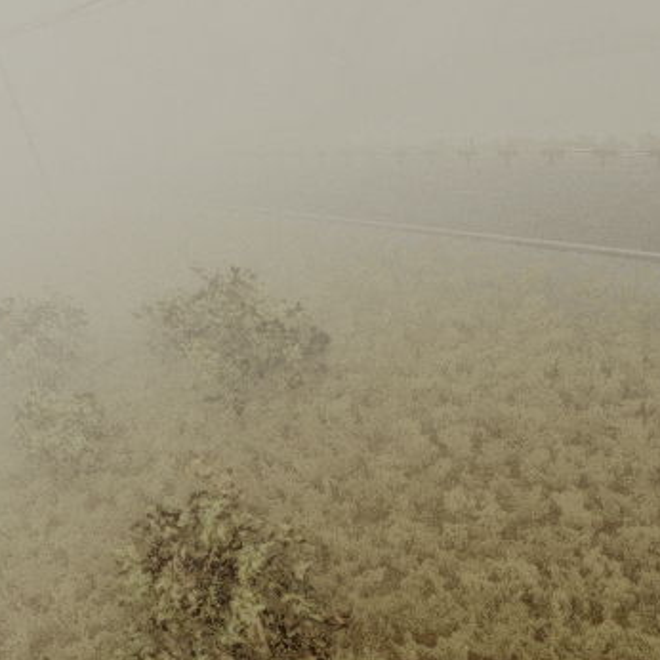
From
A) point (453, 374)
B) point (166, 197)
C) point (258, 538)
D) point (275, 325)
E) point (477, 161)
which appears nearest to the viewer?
point (258, 538)

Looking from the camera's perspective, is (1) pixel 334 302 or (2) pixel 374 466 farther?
(1) pixel 334 302

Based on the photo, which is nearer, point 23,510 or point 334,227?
point 23,510

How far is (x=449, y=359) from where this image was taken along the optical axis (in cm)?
1532

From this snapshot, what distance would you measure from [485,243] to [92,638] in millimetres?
16817

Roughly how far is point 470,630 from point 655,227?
14830 millimetres

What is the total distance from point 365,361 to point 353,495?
4.41 m

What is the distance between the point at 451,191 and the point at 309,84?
34.5 m

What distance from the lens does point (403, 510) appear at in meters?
11.0

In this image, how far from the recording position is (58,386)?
17161 millimetres

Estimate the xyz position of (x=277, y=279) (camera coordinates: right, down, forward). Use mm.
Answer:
(-1980, -1834, 21733)

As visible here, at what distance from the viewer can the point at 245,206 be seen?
1243 inches

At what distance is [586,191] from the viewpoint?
23.4m

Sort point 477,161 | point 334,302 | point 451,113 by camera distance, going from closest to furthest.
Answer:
point 334,302 < point 477,161 < point 451,113

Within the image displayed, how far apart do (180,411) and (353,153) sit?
23.6m

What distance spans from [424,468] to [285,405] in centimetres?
337

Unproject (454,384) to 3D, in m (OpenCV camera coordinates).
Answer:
(2.62, 1.17, 14.21)

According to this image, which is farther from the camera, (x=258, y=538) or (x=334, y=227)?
(x=334, y=227)

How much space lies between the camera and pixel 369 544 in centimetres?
1035

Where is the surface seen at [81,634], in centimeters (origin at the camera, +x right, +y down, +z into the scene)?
(-407, 495, 951)

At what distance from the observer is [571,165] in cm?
2758

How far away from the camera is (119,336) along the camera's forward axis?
19859 mm

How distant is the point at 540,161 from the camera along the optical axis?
95.0ft
